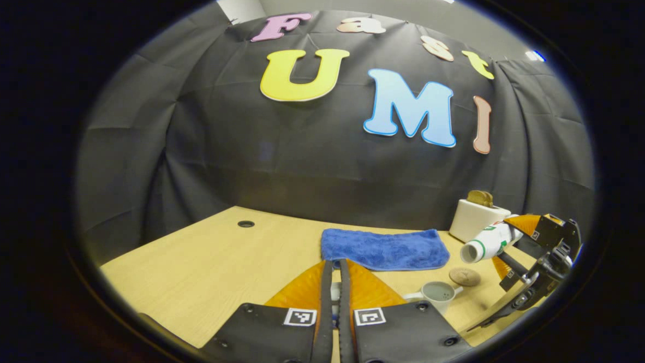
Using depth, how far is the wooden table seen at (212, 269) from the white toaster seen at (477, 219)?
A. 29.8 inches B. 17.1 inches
A. 29.8 inches
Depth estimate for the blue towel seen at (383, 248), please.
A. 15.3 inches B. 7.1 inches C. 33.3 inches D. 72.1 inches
A. 15.3 inches
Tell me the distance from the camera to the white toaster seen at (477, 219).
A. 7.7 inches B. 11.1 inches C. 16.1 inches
C. 16.1 inches
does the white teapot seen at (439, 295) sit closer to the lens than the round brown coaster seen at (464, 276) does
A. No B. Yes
B. Yes
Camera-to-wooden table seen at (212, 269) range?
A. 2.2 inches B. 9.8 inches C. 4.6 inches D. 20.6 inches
B. 9.8 inches
